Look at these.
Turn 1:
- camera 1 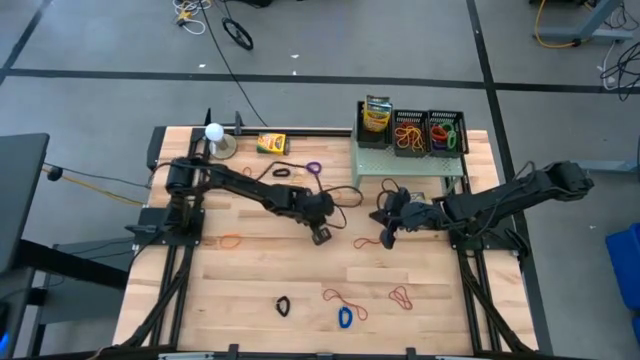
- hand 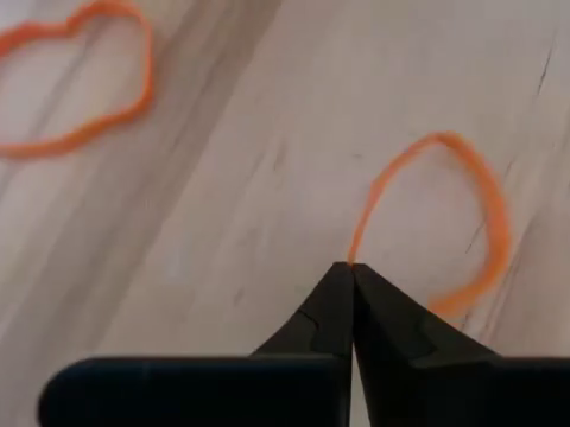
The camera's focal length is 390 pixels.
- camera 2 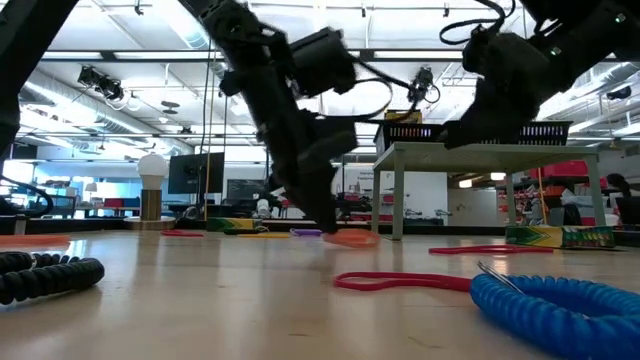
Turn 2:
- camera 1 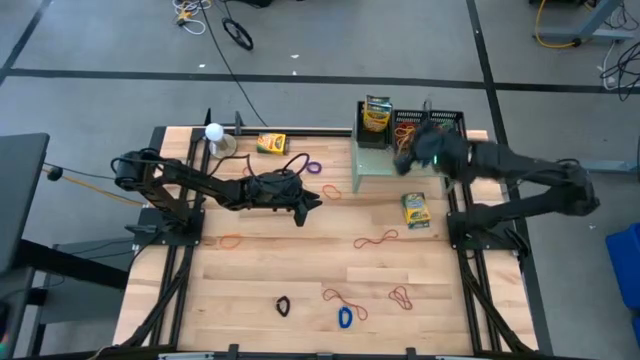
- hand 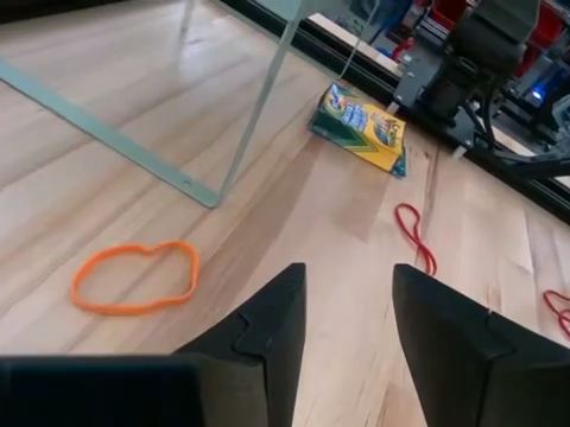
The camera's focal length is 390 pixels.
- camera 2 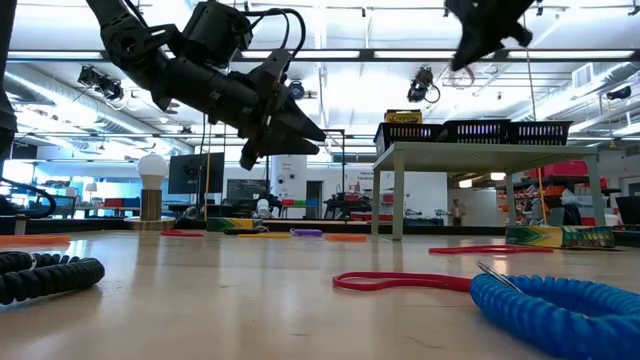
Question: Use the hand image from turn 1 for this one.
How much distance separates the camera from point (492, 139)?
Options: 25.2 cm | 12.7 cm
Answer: 12.7 cm

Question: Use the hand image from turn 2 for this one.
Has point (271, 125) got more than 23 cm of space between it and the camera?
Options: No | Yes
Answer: Yes

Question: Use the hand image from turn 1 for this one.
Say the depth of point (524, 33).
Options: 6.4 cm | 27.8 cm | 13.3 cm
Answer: 13.3 cm

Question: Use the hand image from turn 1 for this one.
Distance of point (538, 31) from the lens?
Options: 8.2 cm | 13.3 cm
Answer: 13.3 cm

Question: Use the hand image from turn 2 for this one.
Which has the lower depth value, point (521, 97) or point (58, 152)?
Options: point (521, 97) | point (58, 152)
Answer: point (58, 152)

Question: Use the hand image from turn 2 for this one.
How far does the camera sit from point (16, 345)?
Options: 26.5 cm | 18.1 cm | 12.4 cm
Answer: 18.1 cm

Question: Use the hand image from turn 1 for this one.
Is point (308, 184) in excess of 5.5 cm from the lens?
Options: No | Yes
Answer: Yes

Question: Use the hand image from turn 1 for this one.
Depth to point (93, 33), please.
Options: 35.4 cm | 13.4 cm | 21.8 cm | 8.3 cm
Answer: 13.4 cm

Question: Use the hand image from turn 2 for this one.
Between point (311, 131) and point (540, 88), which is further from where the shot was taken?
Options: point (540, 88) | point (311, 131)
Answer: point (540, 88)

